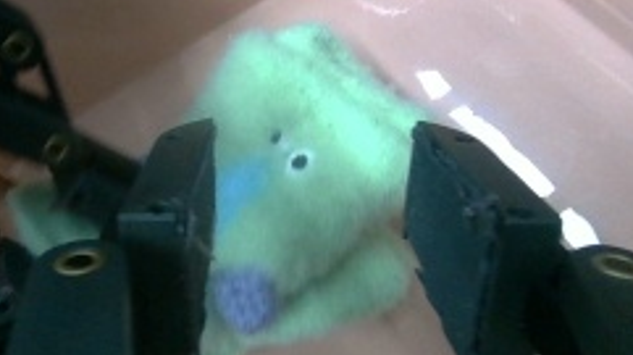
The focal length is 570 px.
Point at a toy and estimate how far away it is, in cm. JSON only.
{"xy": [319, 130], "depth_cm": 15.2}
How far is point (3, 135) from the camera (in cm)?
11.0
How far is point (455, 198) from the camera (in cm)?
8.7
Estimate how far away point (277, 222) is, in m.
0.14
